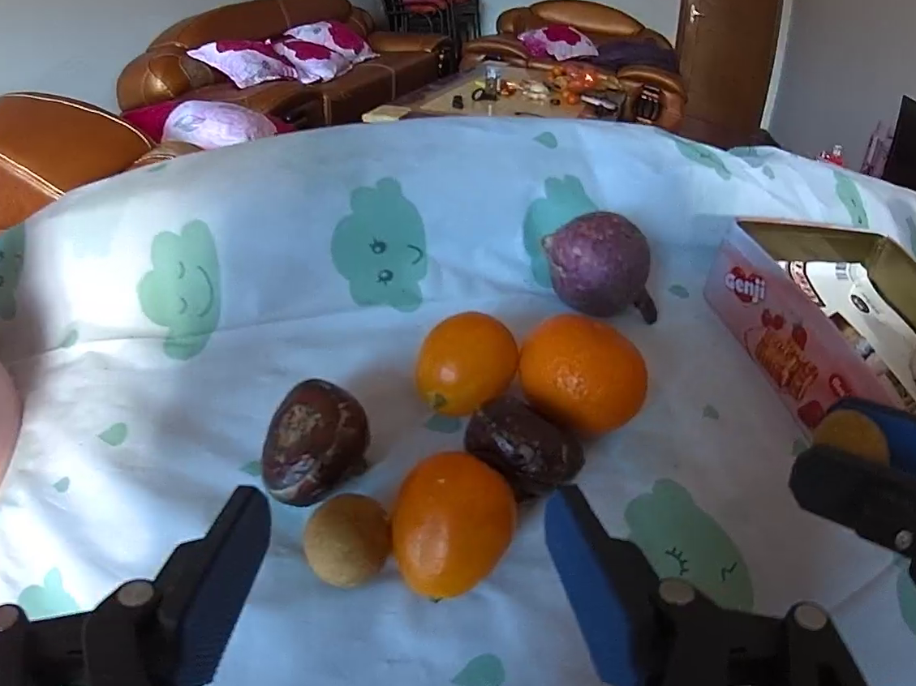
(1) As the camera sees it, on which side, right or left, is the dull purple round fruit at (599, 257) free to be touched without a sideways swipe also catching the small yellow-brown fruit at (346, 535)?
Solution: right
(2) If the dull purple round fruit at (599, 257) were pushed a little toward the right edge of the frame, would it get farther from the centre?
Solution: yes
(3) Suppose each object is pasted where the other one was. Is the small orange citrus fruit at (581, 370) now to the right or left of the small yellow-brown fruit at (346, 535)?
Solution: left
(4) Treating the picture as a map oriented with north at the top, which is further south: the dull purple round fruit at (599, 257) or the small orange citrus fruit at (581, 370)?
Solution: the small orange citrus fruit
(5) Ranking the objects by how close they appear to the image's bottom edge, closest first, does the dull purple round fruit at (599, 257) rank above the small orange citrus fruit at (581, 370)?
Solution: no
